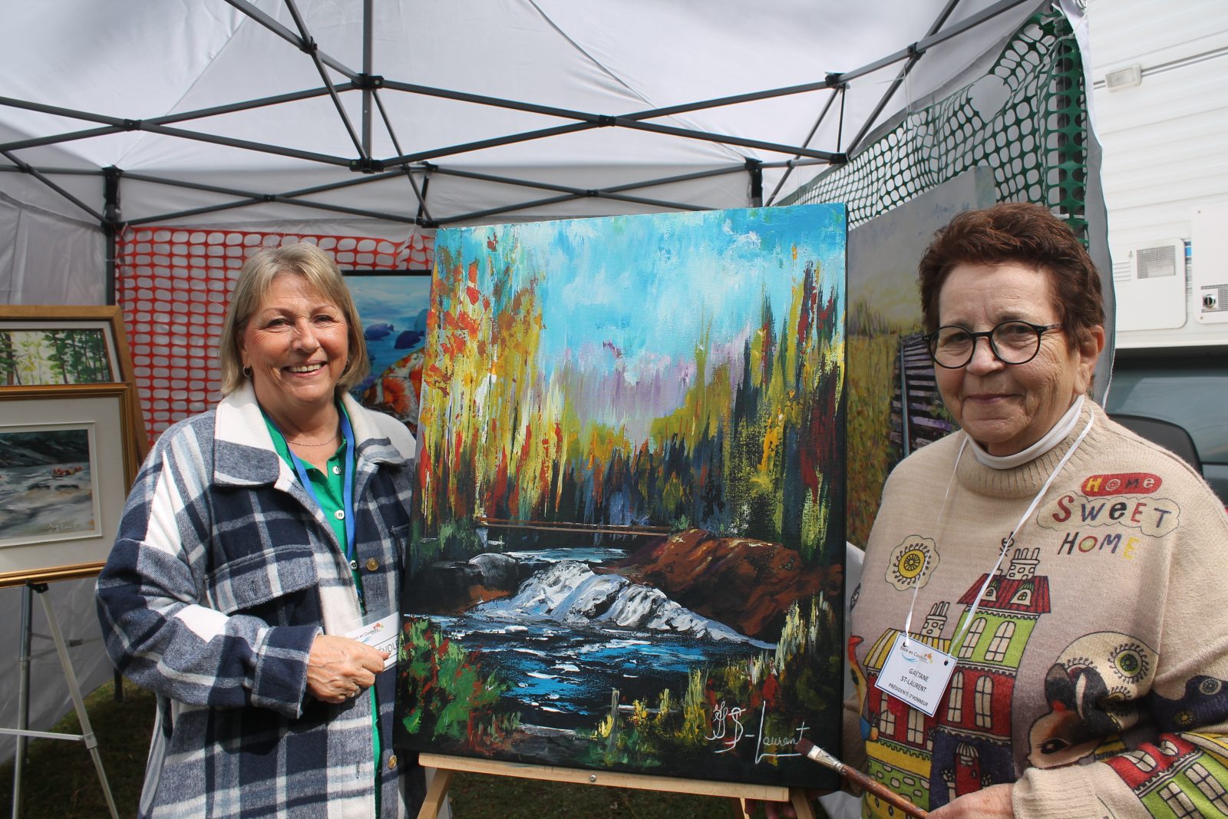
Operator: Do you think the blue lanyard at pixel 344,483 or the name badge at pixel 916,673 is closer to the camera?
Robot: The name badge.
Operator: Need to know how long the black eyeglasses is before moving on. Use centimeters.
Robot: 13.1 centimetres.
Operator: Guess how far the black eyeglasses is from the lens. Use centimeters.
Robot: 83.7 centimetres.
